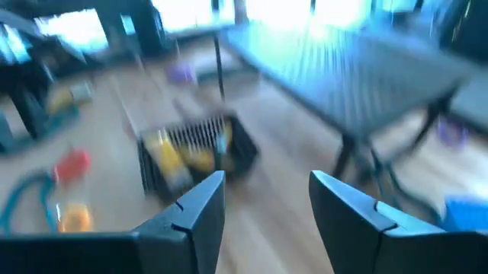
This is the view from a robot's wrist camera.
Does aligning the hand with the black basket seen at <194, 153> involve moving right?
=> No.
How far does the hand need to go straight ahead to be even with the black basket seen at <194, 153>, in centimeters? Digits only.
=> 24.3
